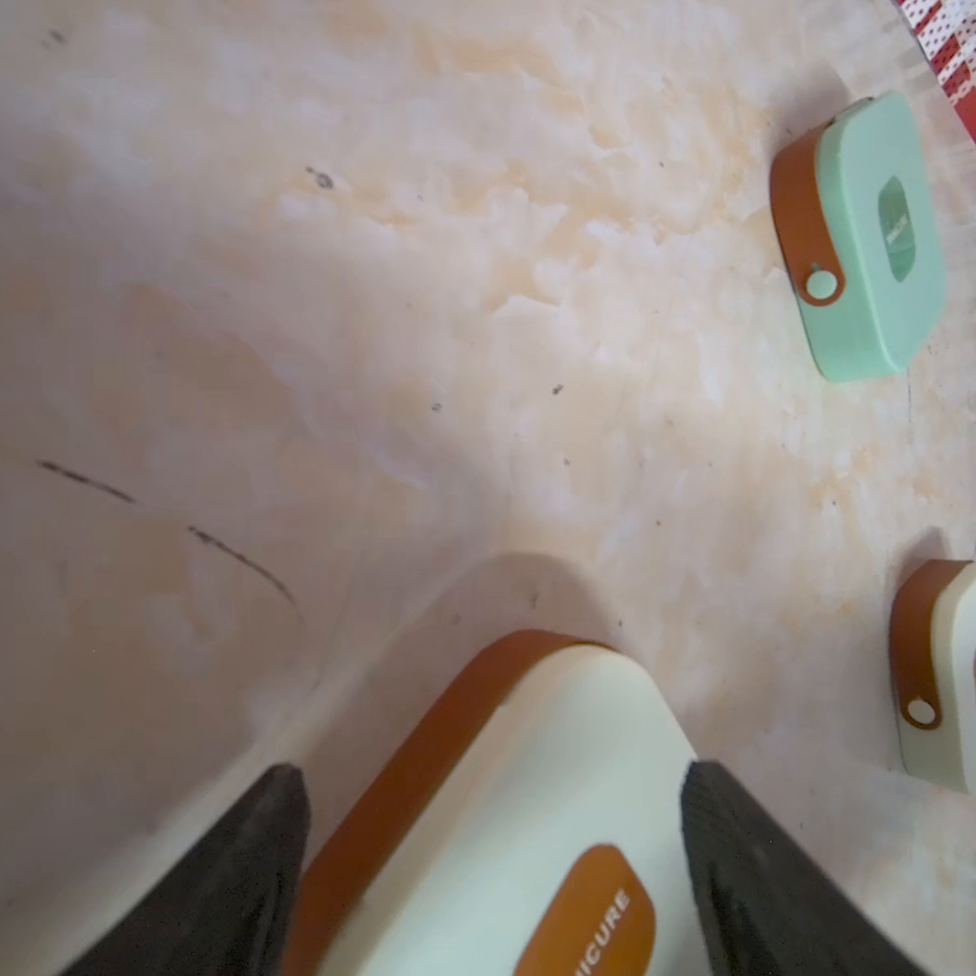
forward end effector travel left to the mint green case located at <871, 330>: 17 centimeters
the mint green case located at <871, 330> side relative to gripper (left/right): right
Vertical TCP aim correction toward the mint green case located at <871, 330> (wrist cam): up
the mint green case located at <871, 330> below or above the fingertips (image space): above
